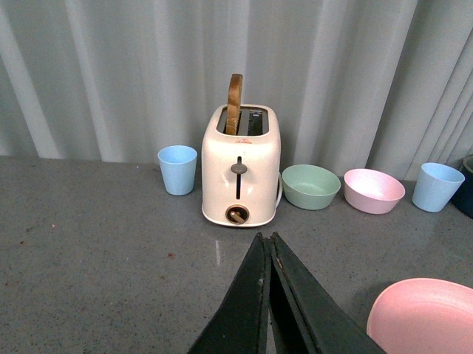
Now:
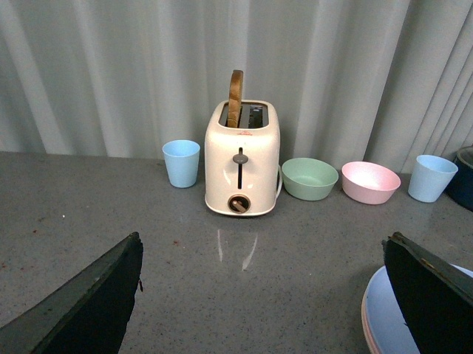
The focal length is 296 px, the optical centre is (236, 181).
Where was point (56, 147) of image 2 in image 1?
[48, 150]
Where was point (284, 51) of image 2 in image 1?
[285, 54]
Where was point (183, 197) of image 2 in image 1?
[179, 205]
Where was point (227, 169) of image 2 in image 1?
[225, 179]
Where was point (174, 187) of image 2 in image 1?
[169, 195]
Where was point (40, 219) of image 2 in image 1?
[28, 229]
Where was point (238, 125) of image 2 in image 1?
[237, 132]
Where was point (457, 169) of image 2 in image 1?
[463, 178]
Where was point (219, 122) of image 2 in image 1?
[217, 129]
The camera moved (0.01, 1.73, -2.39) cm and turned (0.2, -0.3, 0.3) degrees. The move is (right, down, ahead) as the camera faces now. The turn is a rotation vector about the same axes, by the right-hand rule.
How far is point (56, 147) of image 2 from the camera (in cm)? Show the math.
Same point in image 1: (48, 150)
Lens distortion: small
Without the rotation = (48, 150) rotated by (-0.2, 0.3, -0.3) degrees = (50, 152)
Shift in x = 50 − 56 = -6 px, too small to triangulate
Depth by eye ≈ 73.6 cm
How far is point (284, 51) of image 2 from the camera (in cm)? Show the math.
Same point in image 1: (285, 54)
Lens distortion: small
Without the rotation = (285, 54) rotated by (-0.2, 0.3, -0.3) degrees = (286, 55)
Shift in y = 55 − 51 = 4 px, too small to triangulate
Depth by eye ≈ 61.7 cm
